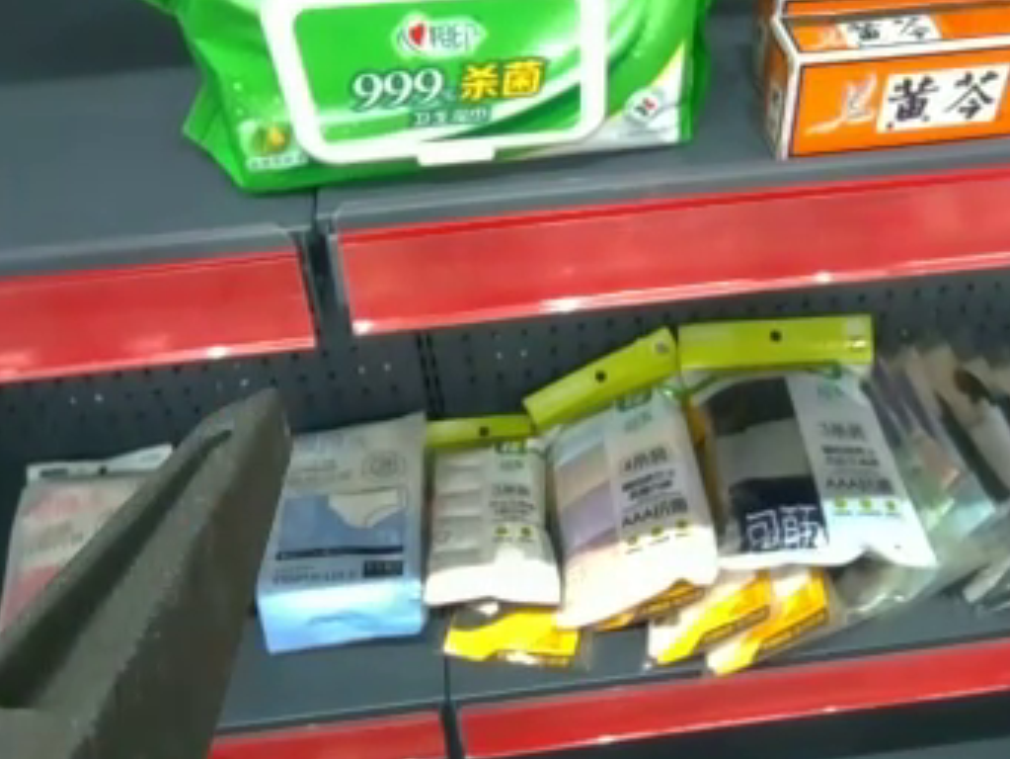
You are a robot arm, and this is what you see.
Operator: Exceeds 5 centimeters in width: the white pack at (490, 547)?
Robot: Yes
